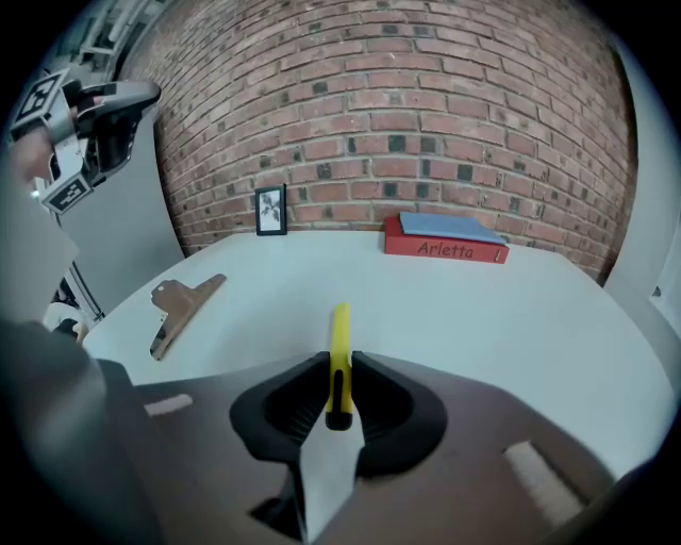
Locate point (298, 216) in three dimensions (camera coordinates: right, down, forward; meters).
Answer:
(-0.136, -0.175, 0.481)

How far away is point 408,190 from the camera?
37.5cm

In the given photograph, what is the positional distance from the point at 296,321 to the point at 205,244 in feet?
2.609

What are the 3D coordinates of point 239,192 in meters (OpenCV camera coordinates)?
(-0.356, -0.281, 0.474)

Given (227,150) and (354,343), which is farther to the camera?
(227,150)

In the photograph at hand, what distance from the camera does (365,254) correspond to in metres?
0.315

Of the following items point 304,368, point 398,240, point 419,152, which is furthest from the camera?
point 419,152

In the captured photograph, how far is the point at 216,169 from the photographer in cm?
44.2

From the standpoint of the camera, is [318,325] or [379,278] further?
[379,278]

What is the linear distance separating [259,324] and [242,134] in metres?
0.575

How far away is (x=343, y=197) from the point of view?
42.3cm

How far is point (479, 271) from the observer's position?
234 mm

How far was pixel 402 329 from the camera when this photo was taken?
0.159 meters

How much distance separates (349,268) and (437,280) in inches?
5.65

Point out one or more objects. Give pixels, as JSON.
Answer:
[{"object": "utility knife", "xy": [338, 335]}]

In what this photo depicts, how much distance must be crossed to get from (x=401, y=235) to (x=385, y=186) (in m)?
0.181

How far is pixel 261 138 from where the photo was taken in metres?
0.370

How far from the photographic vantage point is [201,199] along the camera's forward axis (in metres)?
0.520
